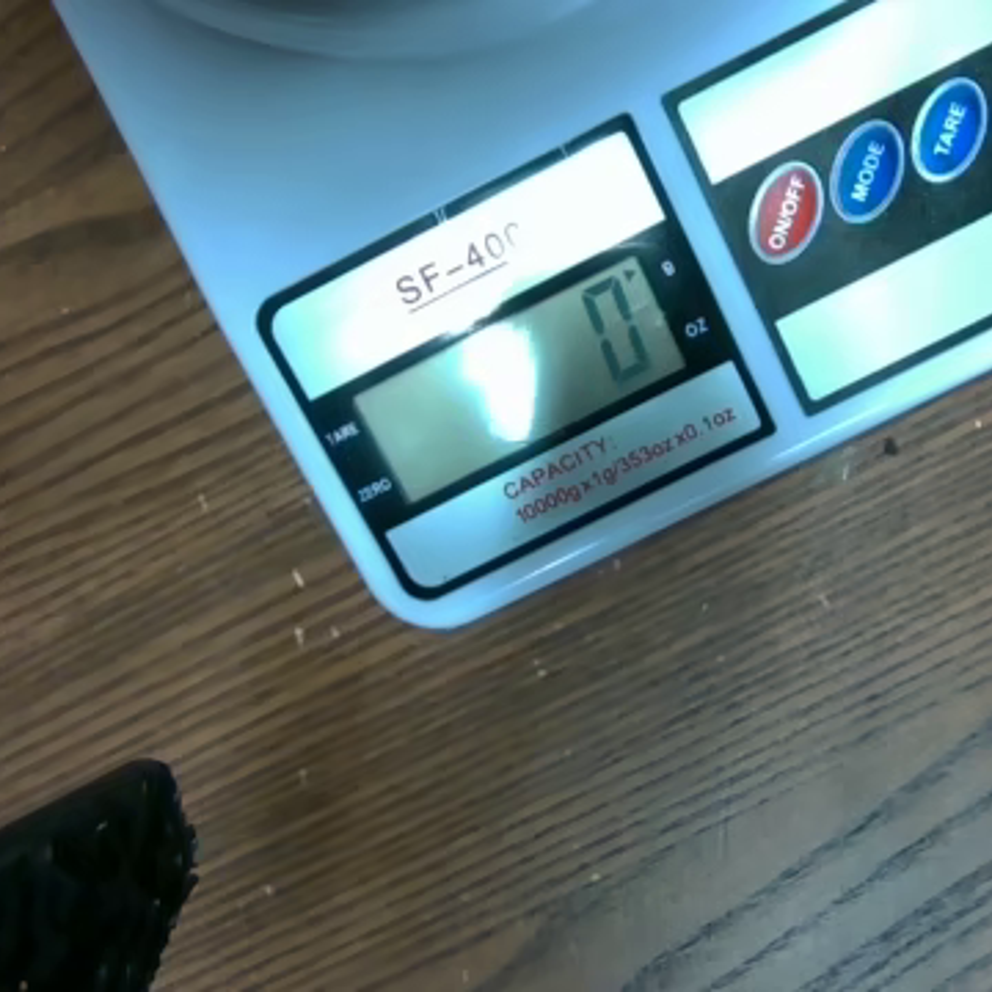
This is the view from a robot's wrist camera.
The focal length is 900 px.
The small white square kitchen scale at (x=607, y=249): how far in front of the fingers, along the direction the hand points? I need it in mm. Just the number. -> 76
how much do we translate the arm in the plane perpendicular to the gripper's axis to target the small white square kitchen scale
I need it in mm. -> 2 left and 45 up
